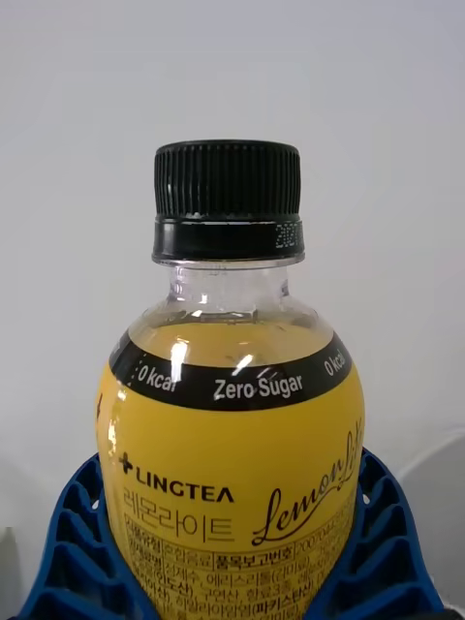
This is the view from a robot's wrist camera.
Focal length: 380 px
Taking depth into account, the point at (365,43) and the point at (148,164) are 21.0 cm apart.
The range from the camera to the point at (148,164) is 36.1 cm.
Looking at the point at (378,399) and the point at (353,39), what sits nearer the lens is the point at (353,39).
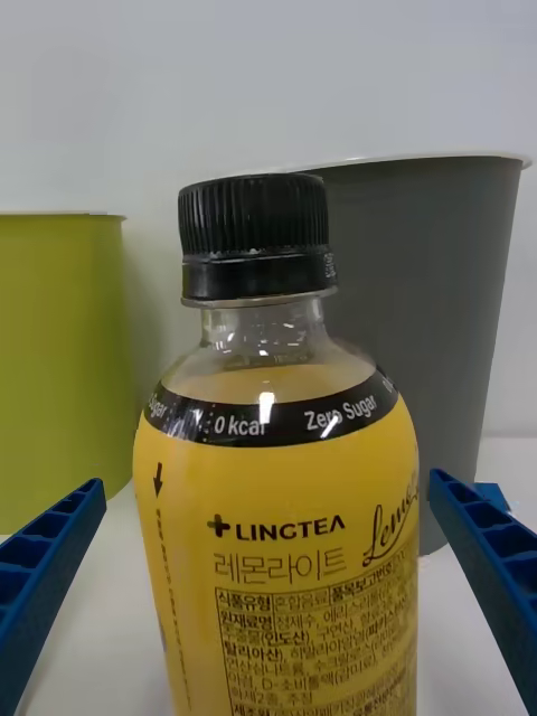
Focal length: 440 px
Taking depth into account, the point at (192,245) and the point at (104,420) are 30.9 cm apart.
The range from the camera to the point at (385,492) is 7.6 cm.
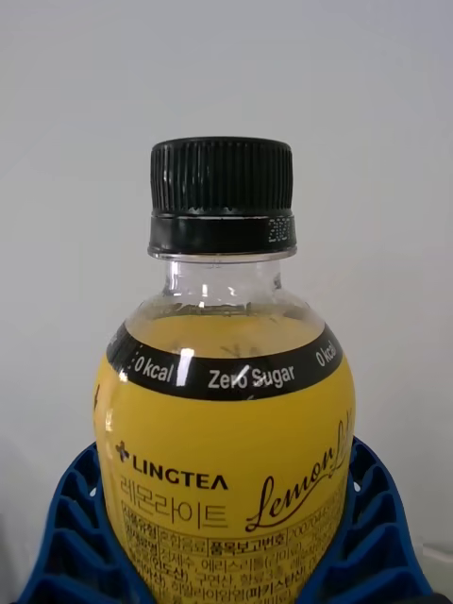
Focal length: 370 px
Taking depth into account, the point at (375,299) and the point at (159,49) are 20.1 cm apart.
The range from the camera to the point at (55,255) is 33.7 cm.
